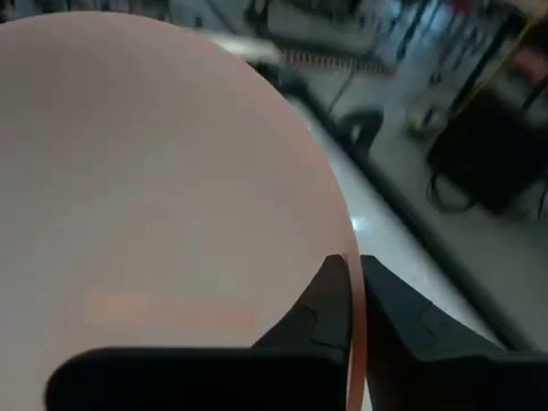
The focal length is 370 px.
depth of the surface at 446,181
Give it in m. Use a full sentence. The depth at the surface at 446,181 is 2.32 m.
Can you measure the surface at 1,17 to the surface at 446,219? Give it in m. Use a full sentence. distance from the surface at 1,17 to the surface at 446,219 is roughly 2.09 m
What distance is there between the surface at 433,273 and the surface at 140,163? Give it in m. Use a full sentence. In the real scene, the surface at 433,273 and the surface at 140,163 are separated by 0.33 m, point to point.
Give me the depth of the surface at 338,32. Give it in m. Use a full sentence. The photo places the surface at 338,32 at a depth of 3.51 m.
